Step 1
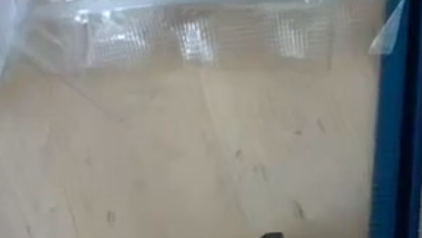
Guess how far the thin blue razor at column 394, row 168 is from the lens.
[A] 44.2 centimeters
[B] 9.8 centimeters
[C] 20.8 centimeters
[B]
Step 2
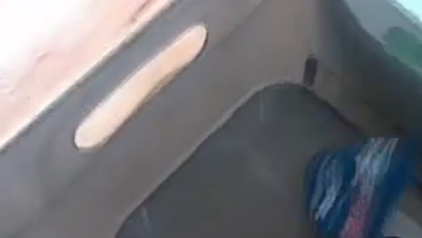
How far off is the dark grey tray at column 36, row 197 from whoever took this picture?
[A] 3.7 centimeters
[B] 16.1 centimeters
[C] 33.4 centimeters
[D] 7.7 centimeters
[B]
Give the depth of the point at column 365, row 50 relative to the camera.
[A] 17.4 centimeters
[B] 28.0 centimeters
[A]
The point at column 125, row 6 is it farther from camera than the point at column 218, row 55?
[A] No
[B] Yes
[B]
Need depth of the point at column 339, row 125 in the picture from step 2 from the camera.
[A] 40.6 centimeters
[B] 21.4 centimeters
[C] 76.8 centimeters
[B]
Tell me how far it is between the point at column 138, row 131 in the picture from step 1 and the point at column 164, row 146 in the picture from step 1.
0.7 centimeters
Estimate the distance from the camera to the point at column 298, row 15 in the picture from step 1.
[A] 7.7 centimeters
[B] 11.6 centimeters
[B]
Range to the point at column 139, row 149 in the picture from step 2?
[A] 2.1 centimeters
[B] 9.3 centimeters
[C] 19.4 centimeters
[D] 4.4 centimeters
[C]
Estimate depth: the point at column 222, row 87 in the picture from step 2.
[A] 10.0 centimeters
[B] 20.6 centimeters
[B]
